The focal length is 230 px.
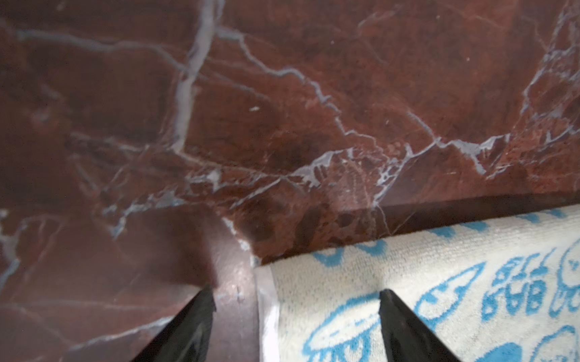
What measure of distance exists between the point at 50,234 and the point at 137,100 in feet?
0.183

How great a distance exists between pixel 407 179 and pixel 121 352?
0.492 feet

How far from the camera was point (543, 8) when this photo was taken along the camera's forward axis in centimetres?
9.9

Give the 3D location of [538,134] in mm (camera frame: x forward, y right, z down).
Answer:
(120, 136, -24)

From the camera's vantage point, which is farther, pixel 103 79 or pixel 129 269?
pixel 129 269

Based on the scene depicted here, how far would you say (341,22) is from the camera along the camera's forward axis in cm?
8.3

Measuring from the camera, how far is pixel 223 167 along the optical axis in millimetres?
90

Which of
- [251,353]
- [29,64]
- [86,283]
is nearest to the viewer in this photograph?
[29,64]

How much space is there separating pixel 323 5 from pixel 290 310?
0.110m

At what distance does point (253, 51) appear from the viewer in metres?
0.080

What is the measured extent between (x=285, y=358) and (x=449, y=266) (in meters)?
0.087

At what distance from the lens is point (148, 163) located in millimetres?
84

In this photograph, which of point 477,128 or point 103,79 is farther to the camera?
point 477,128

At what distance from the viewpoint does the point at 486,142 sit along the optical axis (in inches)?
4.48

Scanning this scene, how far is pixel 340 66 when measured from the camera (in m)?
0.088

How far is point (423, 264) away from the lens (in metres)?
0.104

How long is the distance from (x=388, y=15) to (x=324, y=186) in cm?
6.9

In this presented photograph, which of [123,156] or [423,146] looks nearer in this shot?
[123,156]

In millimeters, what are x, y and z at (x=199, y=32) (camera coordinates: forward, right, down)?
(75, -30, -47)

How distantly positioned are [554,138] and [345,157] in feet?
0.416

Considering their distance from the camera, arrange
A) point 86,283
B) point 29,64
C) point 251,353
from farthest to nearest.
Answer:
1. point 251,353
2. point 86,283
3. point 29,64

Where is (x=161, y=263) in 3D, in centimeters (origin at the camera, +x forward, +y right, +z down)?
(9.6, -5.3, 3.2)

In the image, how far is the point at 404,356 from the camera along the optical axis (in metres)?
0.078
